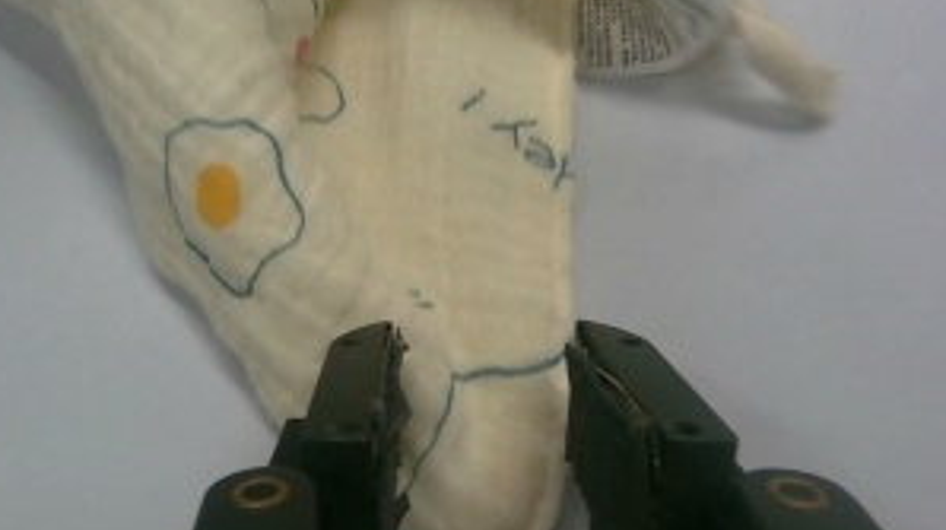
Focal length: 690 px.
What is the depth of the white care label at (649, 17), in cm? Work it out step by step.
Physical span ~ 3.1 cm
Edges: (579, 17), (728, 17)
Span in pixels = 728 - 579 = 149 px
Depth = focal length * physical span / span in pixels = 690 * 3.1 / 149 = 14.4 cm
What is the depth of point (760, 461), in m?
0.115
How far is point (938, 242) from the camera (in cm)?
13.1
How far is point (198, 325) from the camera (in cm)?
13.7
